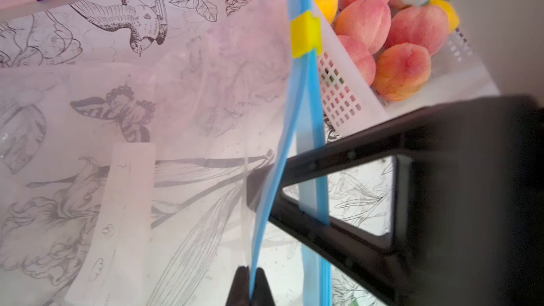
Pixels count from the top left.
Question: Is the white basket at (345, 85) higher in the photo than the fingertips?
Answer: Yes

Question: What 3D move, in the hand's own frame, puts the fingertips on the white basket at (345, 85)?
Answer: 93 mm to the right, 39 mm up, 168 mm forward

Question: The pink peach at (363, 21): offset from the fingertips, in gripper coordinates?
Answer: 142 mm to the right, 93 mm up, 264 mm forward

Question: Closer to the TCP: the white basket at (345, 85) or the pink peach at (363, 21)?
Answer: The white basket

